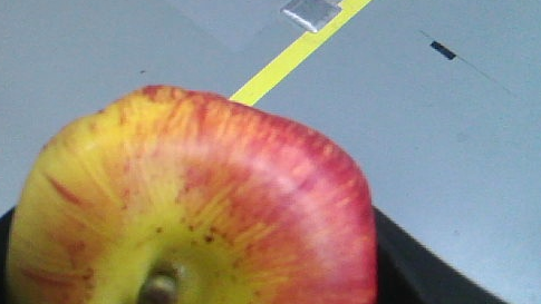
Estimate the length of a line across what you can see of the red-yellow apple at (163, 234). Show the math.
True span ≈ 6.0 cm
Endpoints: (10, 234), (375, 234)
Span in the image = 375 − 10 = 365 px
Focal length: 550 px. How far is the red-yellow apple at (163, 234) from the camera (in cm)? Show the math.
Depth = focal length × true span ÷ span in the image = 550 × 6.0 ÷ 365 = 9.0 cm
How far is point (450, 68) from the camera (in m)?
1.320
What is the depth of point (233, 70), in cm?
134.6
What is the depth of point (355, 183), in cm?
9.4
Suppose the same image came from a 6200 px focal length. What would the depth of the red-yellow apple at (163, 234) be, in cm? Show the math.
Depth = focal length × true span ÷ span in the image = 6200 × 6.0 ÷ 365 = 101.9 cm
